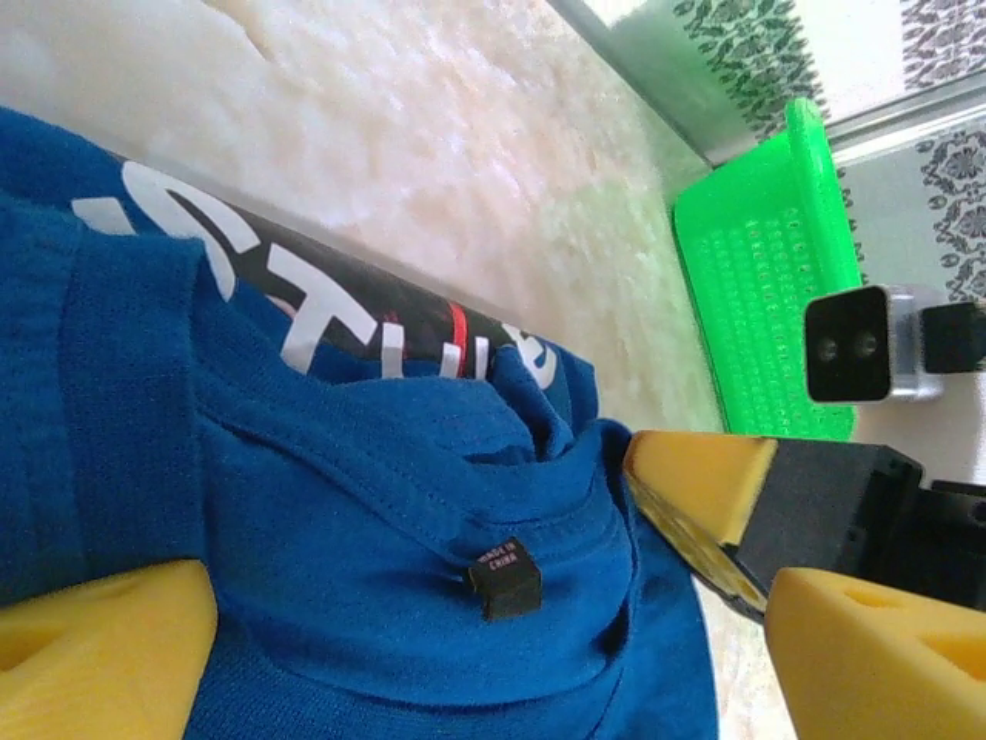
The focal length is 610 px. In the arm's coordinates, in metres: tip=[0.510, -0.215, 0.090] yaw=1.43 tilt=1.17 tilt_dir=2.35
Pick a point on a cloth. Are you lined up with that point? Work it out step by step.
Cloth: at (336, 494)
Spot straight below the gripper: (359, 596)
Gap right in the image ≈ -0.006 m
Gap up in the image ≈ 0.017 m
Image right, in the arm's axes = (cos(yaw), sin(yaw)) = (cos(1.43), sin(1.43)) = (0.140, 0.990)
Image up, in the arm's axes = (-sin(yaw), cos(yaw)) = (-0.990, 0.140)
Move = gap right × image right + gap up × image up = -0.006 × (0.140, 0.990) + 0.017 × (-0.990, 0.140) = (-0.018, -0.004) m
New position = tip + move = (0.510, -0.215) + (-0.018, -0.004) = (0.492, -0.219) m
Length of the move = √((-0.018)² + (-0.004)²) = 0.018 m
Lined up (within 0.02 m)? 0.018 < 0.02, so yes
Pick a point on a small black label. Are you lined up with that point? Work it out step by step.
Small black label: at (504, 577)
Spot straight below the gripper: (359, 596)
Gap right in the image ≈ 0.026 m
Gap up in the image ≈ 0.004 m
Image right, in the arm's axes = (cos(yaw), sin(yaw)) = (cos(1.43), sin(1.43)) = (0.140, 0.990)
Image up, in the arm's axes = (-sin(yaw), cos(yaw)) = (-0.990, 0.140)
Move = gap right × image right + gap up × image up = 0.026 × (0.140, 0.990) + 0.004 × (-0.990, 0.140) = (0.000, 0.026) m
New position = tip + move = (0.510, -0.215) + (0.000, 0.026) = (0.510, -0.189) m
Length of the move = √(0.000² + 0.026²) = 0.026 m
Lined up (within 0.02 m)? 0.026 ≥ 0.02, so no
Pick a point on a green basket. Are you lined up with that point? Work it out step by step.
Green basket: at (761, 227)
Spot straight below the gripper: (359, 596)
Gap right in the image ≈ 0.294 m
Gap up in the image ≈ 0.229 m
Image right, in the arm's axes = (cos(yaw), sin(yaw)) = (cos(1.43), sin(1.43)) = (0.140, 0.990)
Image up, in the arm's axes = (-sin(yaw), cos(yaw)) = (-0.990, 0.140)
Move = gap right × image right + gap up × image up = 0.294 × (0.140, 0.990) + 0.229 × (-0.990, 0.140) = (-0.186, 0.323) m
New position = tip + move = (0.510, -0.215) + (-0.186, 0.323) = (0.324, 0.108) m
Length of the move = √((-0.186)² + 0.323²) = 0.373 m
Lined up (within 0.02 m)? 0.373 ≥ 0.02, so no
